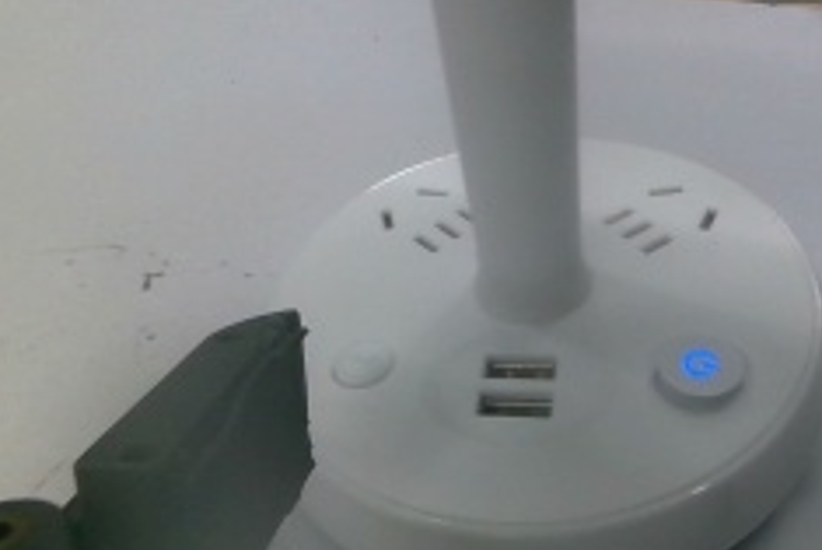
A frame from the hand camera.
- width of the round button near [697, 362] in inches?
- 0.6 inches
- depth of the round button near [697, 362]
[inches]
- 5.3 inches
